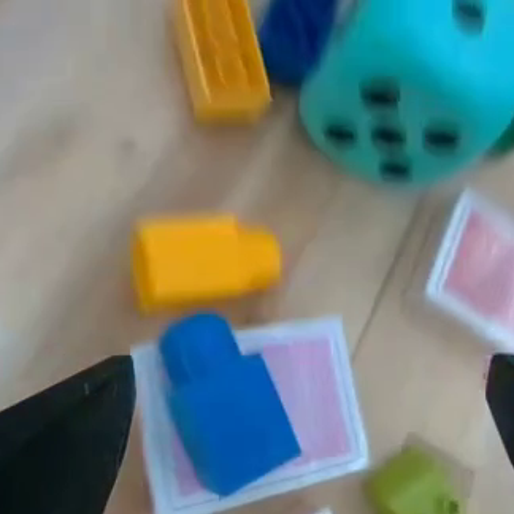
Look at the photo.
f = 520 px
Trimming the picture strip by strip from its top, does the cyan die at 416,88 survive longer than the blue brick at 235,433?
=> No
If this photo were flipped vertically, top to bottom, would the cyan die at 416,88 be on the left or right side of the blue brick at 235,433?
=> Right
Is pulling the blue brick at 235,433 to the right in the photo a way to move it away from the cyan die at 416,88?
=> No
